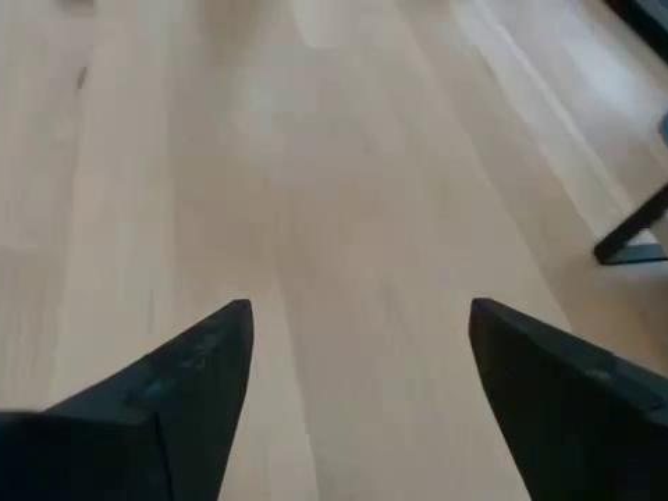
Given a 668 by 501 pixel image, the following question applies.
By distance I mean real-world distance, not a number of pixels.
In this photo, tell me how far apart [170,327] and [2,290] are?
0.071 metres

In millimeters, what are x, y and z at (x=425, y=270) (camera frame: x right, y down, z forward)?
(46, 10, 232)

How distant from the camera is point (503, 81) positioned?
13.67 inches

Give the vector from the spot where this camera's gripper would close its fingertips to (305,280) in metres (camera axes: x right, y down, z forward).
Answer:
(-0.019, -0.004, 0.104)

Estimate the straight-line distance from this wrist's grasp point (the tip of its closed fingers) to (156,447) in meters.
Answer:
0.058

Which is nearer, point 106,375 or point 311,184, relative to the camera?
point 106,375

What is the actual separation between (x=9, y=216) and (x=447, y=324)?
21.0 centimetres

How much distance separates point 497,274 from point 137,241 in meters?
0.181

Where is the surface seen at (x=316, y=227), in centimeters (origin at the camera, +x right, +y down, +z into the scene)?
(-0.9, -1.2, 23.3)

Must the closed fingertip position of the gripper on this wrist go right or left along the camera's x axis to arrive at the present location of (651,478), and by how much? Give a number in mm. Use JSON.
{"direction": "right", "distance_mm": 34}

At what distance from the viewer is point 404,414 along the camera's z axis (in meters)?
0.188

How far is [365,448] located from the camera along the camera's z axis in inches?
6.96

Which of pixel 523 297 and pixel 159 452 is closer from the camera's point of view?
pixel 159 452

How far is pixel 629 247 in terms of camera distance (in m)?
0.269

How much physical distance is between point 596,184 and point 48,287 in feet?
1.045

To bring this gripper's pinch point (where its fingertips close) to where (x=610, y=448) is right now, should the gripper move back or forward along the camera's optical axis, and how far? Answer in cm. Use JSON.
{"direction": "back", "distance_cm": 4.5}

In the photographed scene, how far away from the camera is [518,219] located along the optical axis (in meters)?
0.267

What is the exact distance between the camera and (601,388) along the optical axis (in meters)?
0.066

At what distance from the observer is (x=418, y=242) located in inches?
9.51

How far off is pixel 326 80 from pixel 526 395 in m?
0.266

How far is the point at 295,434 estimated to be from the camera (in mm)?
174

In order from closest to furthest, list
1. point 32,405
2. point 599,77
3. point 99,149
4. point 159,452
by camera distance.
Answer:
point 159,452
point 32,405
point 99,149
point 599,77

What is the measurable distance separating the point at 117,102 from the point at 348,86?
0.147 metres

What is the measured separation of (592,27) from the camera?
0.430 metres

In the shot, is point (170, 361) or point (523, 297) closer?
point (170, 361)

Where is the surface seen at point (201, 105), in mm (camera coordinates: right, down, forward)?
(-80, -87, 267)

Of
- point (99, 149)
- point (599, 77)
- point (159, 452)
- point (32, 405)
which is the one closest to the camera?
point (159, 452)
